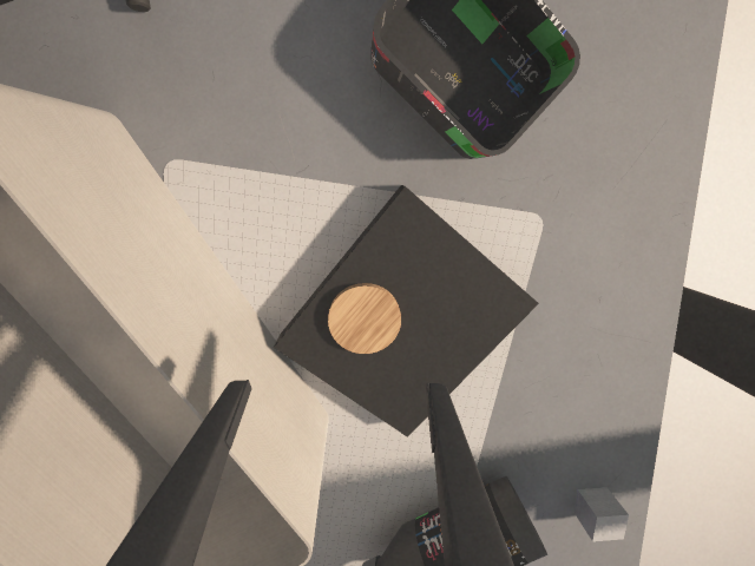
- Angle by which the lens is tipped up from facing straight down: 17°
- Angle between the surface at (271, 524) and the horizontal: 90°
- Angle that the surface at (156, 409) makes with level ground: 0°
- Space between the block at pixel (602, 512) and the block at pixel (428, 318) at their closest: 168 millimeters
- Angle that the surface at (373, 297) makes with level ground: 0°
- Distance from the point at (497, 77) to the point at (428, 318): 152 millimeters
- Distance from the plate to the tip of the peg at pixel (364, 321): 6 millimeters
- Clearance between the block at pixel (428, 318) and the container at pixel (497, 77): 38 millimeters
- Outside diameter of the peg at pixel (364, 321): 46 millimeters
